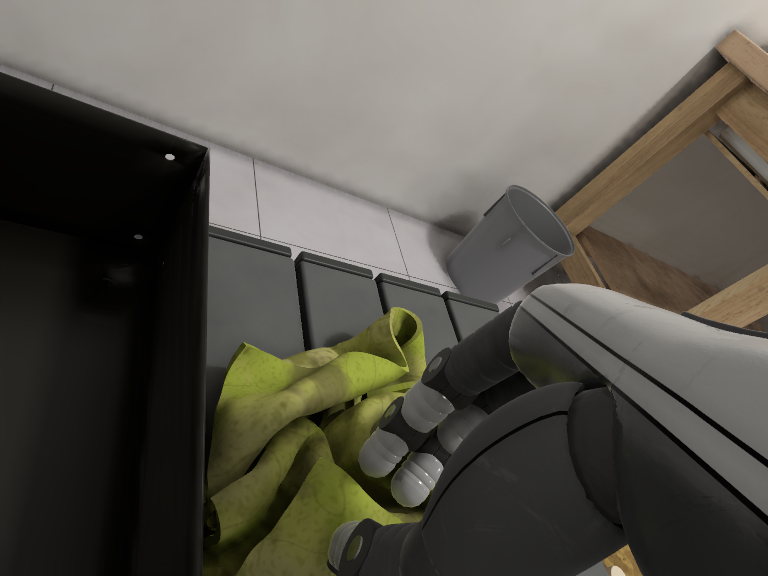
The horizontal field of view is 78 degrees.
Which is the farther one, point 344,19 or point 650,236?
point 650,236

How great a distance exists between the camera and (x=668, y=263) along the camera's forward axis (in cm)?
193.2

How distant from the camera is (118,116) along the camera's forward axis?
0.547 ft

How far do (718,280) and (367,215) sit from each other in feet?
5.82

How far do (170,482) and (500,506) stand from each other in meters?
0.10

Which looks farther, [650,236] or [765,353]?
[650,236]

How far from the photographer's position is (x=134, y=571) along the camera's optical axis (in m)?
0.14

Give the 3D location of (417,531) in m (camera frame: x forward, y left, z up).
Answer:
(0.104, -0.007, -0.053)

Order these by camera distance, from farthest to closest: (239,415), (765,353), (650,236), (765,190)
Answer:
(650,236), (765,190), (239,415), (765,353)

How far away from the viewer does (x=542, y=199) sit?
1467mm

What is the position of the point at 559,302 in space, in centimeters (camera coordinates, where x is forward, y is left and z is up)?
(11.3, -4.1, -0.3)

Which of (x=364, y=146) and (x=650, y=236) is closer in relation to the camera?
(x=364, y=146)

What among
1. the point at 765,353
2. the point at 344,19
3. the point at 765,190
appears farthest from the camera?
the point at 765,190

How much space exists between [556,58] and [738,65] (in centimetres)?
41.9

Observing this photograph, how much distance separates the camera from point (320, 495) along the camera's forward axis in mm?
167

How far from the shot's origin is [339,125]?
1.12m

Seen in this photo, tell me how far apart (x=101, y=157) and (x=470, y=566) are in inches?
7.12

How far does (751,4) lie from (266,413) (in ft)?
4.70

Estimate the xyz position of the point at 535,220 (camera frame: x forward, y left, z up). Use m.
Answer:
(1.358, -0.431, 0.192)

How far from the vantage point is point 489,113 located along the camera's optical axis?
3.850 feet

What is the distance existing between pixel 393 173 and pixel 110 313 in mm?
1125

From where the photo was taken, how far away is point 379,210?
133.1cm

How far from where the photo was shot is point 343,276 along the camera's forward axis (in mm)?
296
